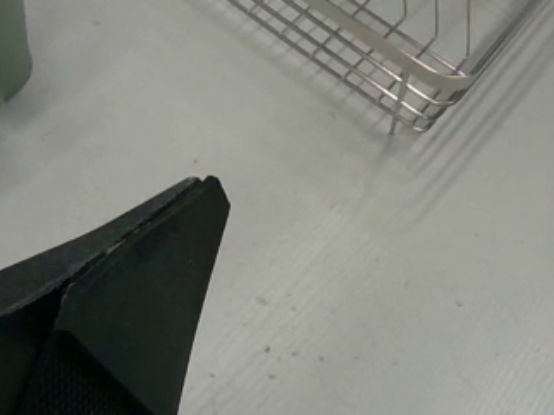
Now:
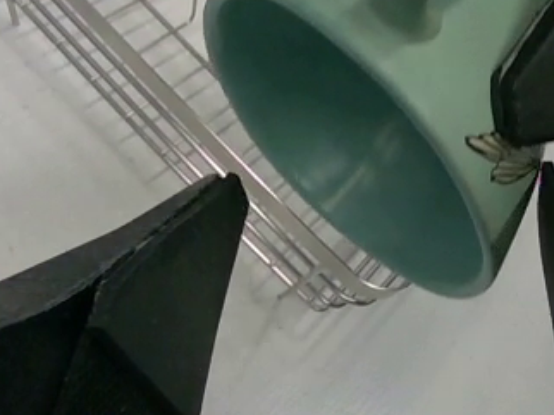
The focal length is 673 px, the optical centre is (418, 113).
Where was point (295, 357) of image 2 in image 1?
[411, 175]
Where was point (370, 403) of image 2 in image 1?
[480, 205]
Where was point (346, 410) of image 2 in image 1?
[460, 211]
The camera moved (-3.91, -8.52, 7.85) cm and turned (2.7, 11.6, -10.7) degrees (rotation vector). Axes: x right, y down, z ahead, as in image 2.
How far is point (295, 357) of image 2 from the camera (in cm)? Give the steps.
In image 1: (411, 175)
Lens distortion: small
Without the rotation = (411, 175) rotated by (-2.7, -11.6, 10.7) degrees = (258, 194)
Disparity in y = 194 − 357 = -163 px
Pixels from centre = 194 − 113 = 81 px
Depth = (focal length × move down − pixels from centre × move ahead) / disparity = (673 × (-8.52) − 81 × 7.85) / (-163) = (-5733.96 − 635.85) / (-163) = -6369.81 / (-163) = 39.1 cm
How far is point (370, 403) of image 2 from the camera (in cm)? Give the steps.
In image 1: (480, 205)
Lens distortion: small
Without the rotation = (480, 205) rotated by (-2.7, -11.6, 10.7) degrees = (323, 235)
Disparity in y = 235 − 403 = -168 px
Pixels from centre = 235 − 113 = 122 px
Depth = (focal length × move down − pixels from centre × move ahead) / disparity = (673 × (-8.52) − 122 × 7.85) / (-168) = (-5733.96 − 957.7) / (-168) = -6691.66 / (-168) = 39.8 cm
